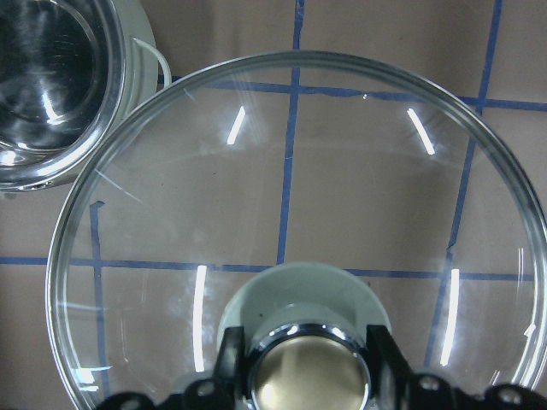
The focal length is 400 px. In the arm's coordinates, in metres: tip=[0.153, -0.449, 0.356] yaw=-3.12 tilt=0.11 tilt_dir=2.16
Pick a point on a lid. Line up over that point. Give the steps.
Lid: at (337, 160)
Going straight down, the gripper lands at: (304, 348)
Offset right in the image ≈ 0.088 m
Offset up in the image ≈ 0.041 m
Image right, in the arm's axes = (cos(yaw), sin(yaw)) = (cos(-3.12), sin(-3.12)) = (-1.000, -0.022)
Image up, in the arm's axes = (-sin(yaw), cos(yaw)) = (0.022, -1.000)
Move = offset right × image right + offset up × image up = 0.088 × (-1.000, -0.022) + 0.041 × (0.022, -1.000) = (-0.087, -0.043) m
New position = tip + move = (0.153, -0.449) + (-0.087, -0.043) = (0.066, -0.492) m
Length of the move = √((-0.087)² + (-0.043)²) = 0.097 m
Lined up already (within 0.02 m)? 0.097 ≥ 0.02, so no
